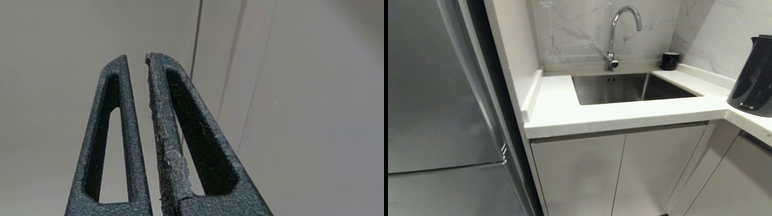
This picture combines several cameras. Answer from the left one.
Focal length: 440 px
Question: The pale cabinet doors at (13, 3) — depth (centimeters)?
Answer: 42.5

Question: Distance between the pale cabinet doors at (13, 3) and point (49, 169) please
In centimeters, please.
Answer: 28.1

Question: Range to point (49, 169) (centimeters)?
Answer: 62.2

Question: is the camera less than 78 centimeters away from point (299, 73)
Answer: Yes

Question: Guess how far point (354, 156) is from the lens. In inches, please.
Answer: 14.9

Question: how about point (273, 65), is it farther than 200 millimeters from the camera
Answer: Yes

